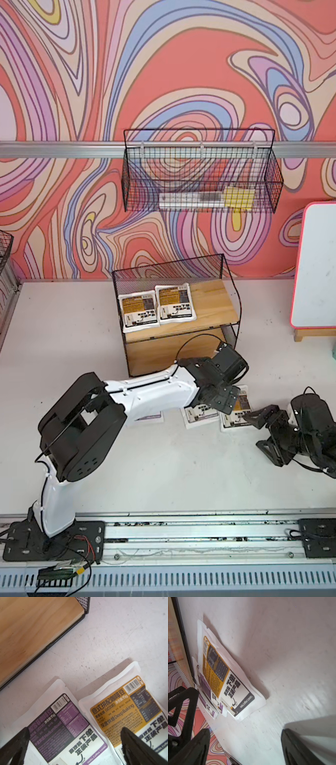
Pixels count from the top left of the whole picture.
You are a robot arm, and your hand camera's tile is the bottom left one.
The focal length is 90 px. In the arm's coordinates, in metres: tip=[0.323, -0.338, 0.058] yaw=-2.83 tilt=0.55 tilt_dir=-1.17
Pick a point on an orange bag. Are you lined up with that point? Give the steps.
Orange bag: at (133, 710)
Spot straight below the gripper: (75, 720)
Offset right in the picture ≈ 0.077 m
Offset up in the picture ≈ 0.014 m
Picture right, in the arm's axes = (cos(yaw), sin(yaw)) = (cos(-2.83), sin(-2.83)) = (-0.952, -0.307)
Picture up, in the arm's axes = (-sin(yaw), cos(yaw)) = (0.307, -0.952)
Move = offset right · picture right + offset up · picture up = 0.077 · (-0.952, -0.307) + 0.014 · (0.307, -0.952) = (-0.069, -0.037) m
Target = tip + move = (0.323, -0.338) + (-0.069, -0.037) = (0.254, -0.375) m
Distance to move = √((-0.069)² + (-0.037)²) = 0.078 m
Lined up (within 0.02 m)? 0.078 ≥ 0.02, so no
